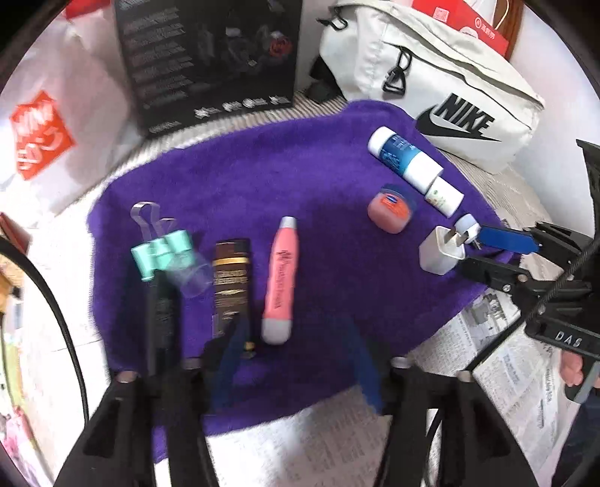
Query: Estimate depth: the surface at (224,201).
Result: 18.1 centimetres
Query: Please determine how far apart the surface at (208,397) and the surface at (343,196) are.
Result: 17.7 centimetres
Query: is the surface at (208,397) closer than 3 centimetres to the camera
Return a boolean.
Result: False
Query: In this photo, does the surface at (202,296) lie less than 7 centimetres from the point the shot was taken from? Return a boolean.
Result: False
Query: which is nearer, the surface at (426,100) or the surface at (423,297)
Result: The surface at (423,297)
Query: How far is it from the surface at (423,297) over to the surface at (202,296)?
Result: 15.8 centimetres
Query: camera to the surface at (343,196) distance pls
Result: 19.0 centimetres
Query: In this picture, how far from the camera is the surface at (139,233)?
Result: 15.8 centimetres
